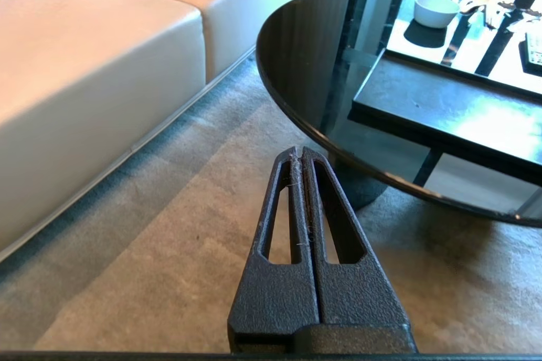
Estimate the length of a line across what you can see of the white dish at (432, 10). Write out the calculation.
Actual span ≈ 10.4 cm
Edges: (414, 6), (454, 16)
Apparent span = √((454 - 414)² + (16 - 6)²) = 41 px
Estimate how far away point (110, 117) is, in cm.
84.0
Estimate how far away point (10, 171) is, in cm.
65.6
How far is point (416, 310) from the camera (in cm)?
84.4
